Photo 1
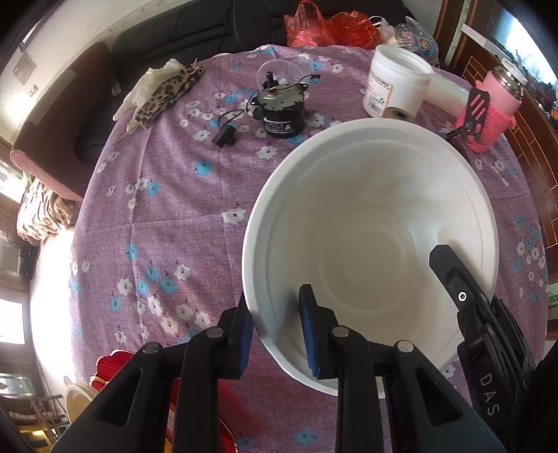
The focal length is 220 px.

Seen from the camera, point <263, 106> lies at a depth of 243 mm.
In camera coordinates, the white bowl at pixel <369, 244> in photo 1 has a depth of 143 mm.
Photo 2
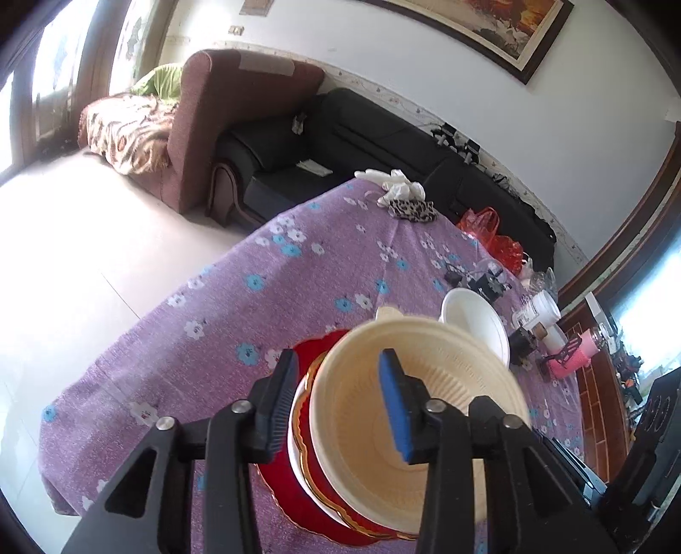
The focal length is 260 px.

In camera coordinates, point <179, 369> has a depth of 193 mm.
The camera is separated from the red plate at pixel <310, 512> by 133 mm.
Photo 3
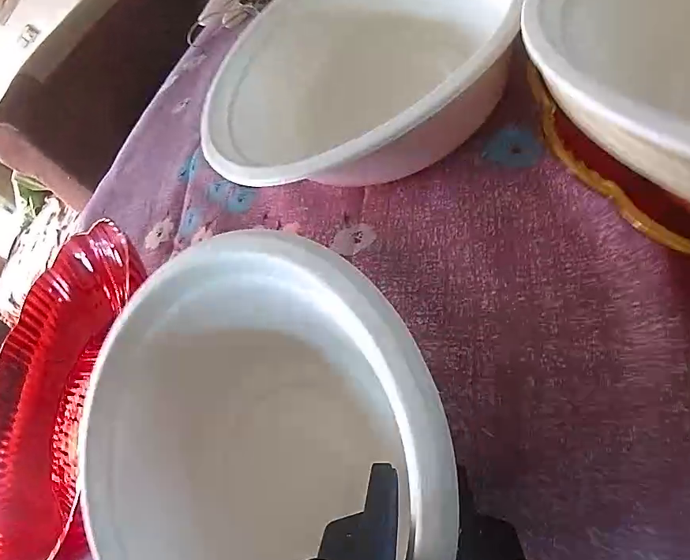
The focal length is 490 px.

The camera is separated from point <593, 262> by 131 mm.
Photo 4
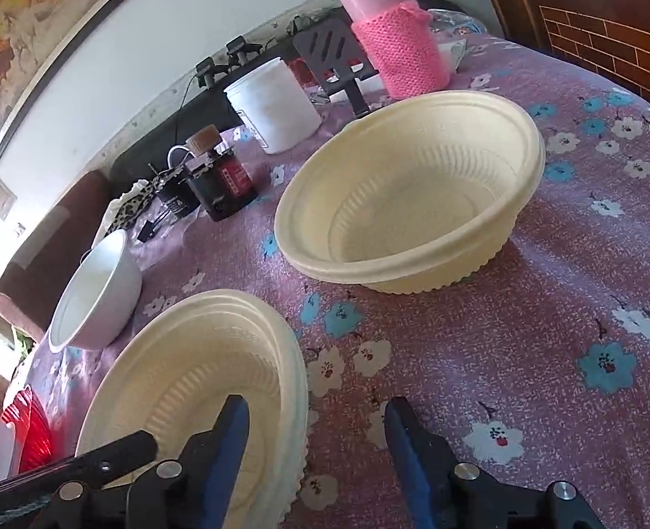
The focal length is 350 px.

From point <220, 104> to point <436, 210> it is 1453 mm.
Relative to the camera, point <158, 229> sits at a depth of 474 mm.
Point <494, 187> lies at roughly 178 mm from the camera.
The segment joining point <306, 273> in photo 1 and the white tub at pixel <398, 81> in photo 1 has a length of 276 mm.
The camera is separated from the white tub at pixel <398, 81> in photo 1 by 197 mm.
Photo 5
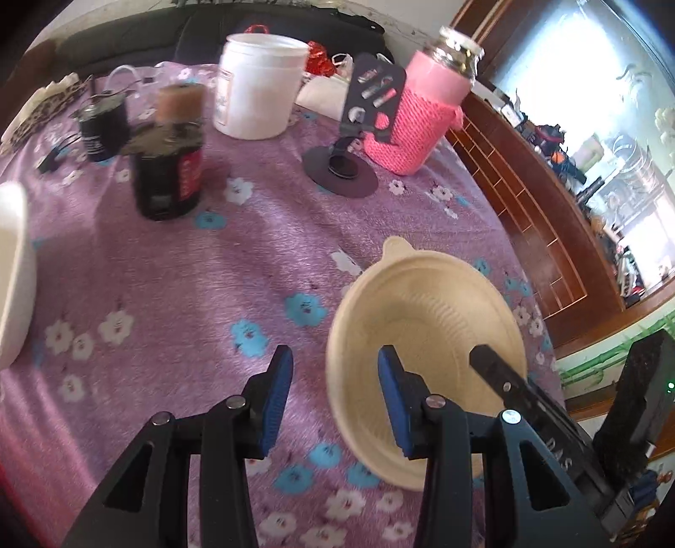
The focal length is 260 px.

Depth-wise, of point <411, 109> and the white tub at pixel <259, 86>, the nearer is the white tub at pixel <259, 86>.
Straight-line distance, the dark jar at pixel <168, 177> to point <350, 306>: 141 mm.
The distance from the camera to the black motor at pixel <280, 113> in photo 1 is 245 mm.
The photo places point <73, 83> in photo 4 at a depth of 1352 mm.
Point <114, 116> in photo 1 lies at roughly 358 mm from the camera.
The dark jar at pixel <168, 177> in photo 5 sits 132 mm from the camera.
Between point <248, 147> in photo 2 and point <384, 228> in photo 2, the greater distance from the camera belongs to point <248, 147> in photo 2.
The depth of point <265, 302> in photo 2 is 281 mm.
